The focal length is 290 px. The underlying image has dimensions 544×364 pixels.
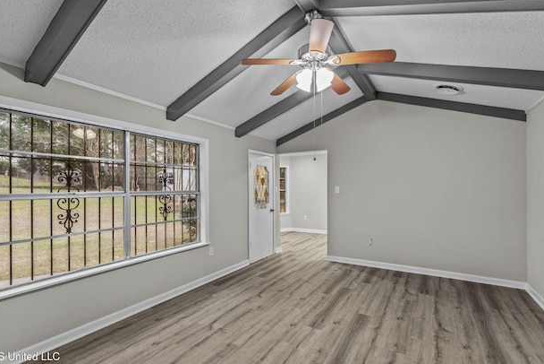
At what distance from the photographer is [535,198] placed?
356 cm

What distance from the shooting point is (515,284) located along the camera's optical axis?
156 inches

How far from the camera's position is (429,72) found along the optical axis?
3.13 m

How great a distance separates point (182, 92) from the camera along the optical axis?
3319mm

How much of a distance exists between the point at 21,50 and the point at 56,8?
1.75ft

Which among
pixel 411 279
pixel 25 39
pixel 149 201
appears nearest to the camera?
pixel 25 39

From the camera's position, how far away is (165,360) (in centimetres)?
228

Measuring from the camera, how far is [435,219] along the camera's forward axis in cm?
445

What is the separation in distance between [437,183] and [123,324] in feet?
14.9

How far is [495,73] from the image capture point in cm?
288

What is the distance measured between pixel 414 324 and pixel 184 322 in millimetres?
2320

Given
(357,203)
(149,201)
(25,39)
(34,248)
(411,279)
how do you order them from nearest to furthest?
1. (25,39)
2. (34,248)
3. (149,201)
4. (411,279)
5. (357,203)

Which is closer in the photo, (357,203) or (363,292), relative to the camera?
(363,292)

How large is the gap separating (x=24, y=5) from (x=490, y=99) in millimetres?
4780

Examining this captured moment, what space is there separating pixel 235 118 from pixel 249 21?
2022 millimetres

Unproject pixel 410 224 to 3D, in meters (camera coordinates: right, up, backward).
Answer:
(2.21, -0.68, -4.64)

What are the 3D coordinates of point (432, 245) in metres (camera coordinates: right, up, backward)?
(2.48, -0.98, -4.48)

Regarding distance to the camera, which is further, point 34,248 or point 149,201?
point 149,201

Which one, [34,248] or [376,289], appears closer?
[34,248]

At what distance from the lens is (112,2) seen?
6.39 feet

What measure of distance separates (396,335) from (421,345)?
22 cm

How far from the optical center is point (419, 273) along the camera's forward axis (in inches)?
180

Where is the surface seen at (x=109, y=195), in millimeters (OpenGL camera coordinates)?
(-1702, -145, -2976)
